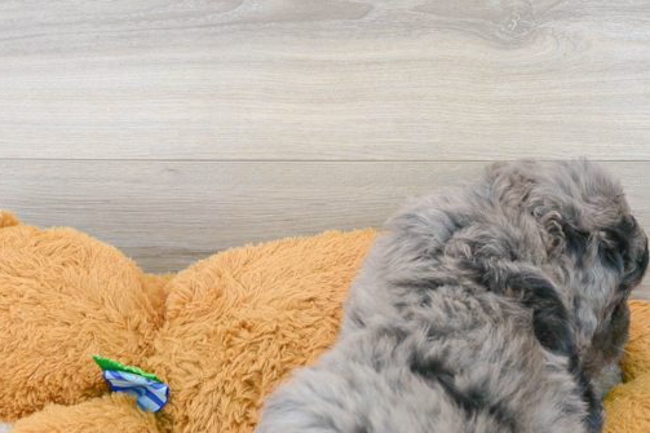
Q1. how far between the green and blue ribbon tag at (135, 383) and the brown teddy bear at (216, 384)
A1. 47 mm

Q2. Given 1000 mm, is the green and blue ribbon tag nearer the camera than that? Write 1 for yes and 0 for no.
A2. 1

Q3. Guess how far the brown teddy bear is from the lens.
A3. 554 mm

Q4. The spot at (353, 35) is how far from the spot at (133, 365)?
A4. 230 mm

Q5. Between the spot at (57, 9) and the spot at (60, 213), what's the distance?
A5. 122 mm

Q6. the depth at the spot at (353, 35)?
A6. 616 mm

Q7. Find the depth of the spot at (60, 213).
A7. 650 mm

